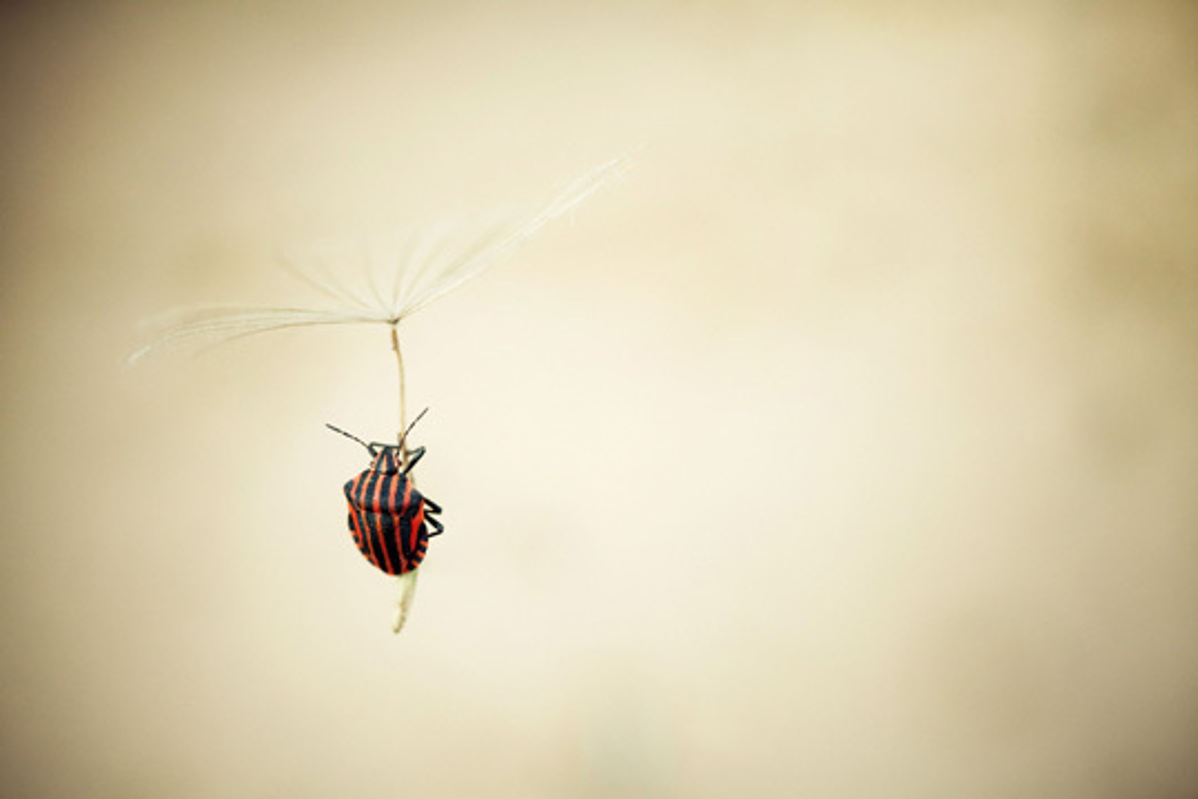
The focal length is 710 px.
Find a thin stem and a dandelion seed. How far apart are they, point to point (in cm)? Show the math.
Thin stem: pixel (404, 464), depth ≈ 5.2 cm
Dandelion seed: pixel (382, 296), depth ≈ 5.5 cm
Gap in the image plane ≈ 1.3 cm
Depth gap = 5.5 - 5.2 = 0.3 cm
Straight-line distance = √(gap in the image plane² + depth gap²) = √(1.3² + 0.3²) = 1.3 cm
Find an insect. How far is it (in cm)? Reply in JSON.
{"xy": [391, 509], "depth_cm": 5.0}
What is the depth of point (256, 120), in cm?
7.6
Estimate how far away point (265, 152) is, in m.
0.076
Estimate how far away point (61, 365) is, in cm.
7.9
